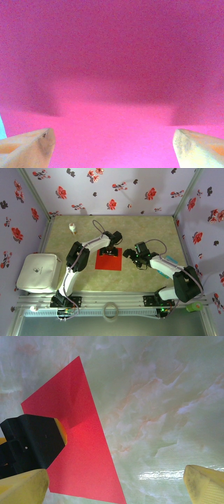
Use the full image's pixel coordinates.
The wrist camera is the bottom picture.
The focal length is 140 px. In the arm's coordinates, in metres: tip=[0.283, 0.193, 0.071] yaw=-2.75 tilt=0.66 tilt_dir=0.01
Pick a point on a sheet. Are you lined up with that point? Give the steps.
Sheet: at (84, 454)
Spot straight below the gripper: (148, 445)
Offset right in the picture: about -0.098 m
Offset up in the picture: about -0.034 m
Picture right, in the arm's axes = (cos(yaw), sin(yaw)) = (cos(-2.75), sin(-2.75)) = (-0.924, -0.382)
Picture up, in the arm's axes = (-sin(yaw), cos(yaw)) = (0.382, -0.924)
Move = offset right * picture right + offset up * picture up = -0.098 * (-0.924, -0.382) + (-0.034) * (0.382, -0.924) = (0.078, 0.069) m
New position = tip + move = (0.283, 0.193) + (0.078, 0.069) = (0.361, 0.262) m
Distance to move = sqrt(0.078^2 + 0.069^2) = 0.104 m
Lined up (within 0.02 m)? 0.104 >= 0.02, so no
